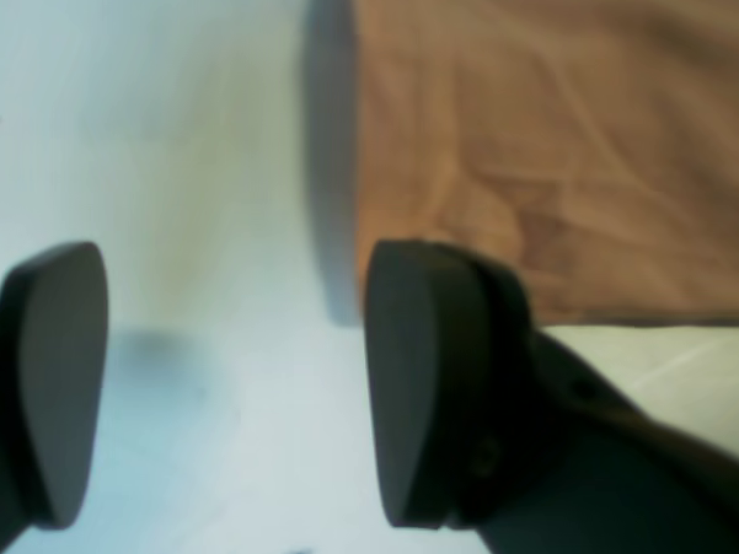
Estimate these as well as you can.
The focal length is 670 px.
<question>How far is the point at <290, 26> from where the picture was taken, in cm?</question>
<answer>17.2 centimeters.</answer>
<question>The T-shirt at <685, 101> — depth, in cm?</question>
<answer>19.2 centimeters.</answer>
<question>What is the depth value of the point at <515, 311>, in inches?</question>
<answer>3.5 inches.</answer>
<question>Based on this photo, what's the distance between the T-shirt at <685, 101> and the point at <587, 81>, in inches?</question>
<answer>1.1 inches.</answer>
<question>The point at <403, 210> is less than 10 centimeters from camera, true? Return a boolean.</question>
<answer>False</answer>
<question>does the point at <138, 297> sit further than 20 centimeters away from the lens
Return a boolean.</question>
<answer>False</answer>
